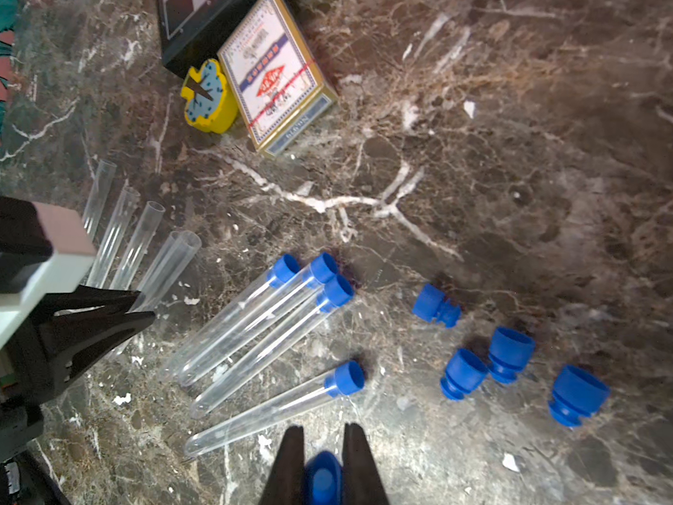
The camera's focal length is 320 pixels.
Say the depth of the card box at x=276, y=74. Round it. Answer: 21 cm
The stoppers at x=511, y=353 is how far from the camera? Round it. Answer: 14 cm
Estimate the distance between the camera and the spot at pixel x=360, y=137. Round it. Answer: 20 cm
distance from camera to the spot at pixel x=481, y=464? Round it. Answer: 16 cm
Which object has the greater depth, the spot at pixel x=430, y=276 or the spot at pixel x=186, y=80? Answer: The spot at pixel x=186, y=80
